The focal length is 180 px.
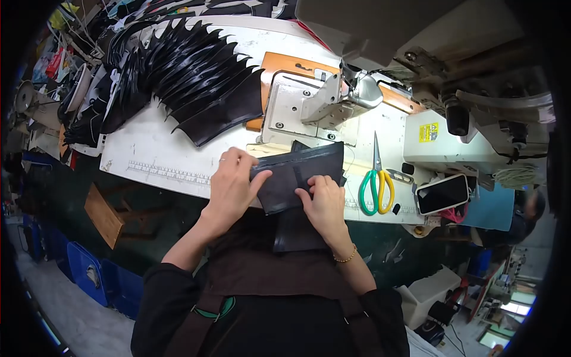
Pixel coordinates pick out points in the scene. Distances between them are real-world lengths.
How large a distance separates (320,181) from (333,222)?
77 millimetres

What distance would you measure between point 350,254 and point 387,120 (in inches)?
13.03

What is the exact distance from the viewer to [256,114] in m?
0.356

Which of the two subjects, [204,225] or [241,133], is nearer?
[204,225]

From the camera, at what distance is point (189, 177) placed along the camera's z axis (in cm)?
34.7

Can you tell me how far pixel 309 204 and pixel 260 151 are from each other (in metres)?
0.144

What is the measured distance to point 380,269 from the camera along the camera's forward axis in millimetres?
1204

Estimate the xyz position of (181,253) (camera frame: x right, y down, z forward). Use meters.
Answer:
(-0.175, 0.134, 0.258)

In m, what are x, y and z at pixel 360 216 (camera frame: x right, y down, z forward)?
(0.176, 0.093, 0.388)

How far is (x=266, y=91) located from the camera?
1.192ft

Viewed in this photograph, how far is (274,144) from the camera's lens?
0.372 metres

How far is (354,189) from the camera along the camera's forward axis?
39.0cm

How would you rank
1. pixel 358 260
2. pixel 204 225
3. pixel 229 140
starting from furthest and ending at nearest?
pixel 229 140 → pixel 358 260 → pixel 204 225

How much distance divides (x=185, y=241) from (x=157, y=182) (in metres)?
0.160

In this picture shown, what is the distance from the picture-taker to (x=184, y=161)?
0.347 m

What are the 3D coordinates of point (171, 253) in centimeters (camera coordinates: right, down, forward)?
(-20.3, 14.1, 26.5)

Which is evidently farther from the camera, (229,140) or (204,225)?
(229,140)

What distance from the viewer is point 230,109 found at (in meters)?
0.344

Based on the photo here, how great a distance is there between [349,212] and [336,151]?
0.138 meters

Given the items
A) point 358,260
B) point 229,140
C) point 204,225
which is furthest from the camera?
point 229,140

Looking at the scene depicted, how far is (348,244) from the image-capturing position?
11.72 inches

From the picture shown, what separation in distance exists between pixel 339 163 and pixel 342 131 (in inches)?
2.87

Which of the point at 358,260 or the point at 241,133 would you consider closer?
the point at 358,260
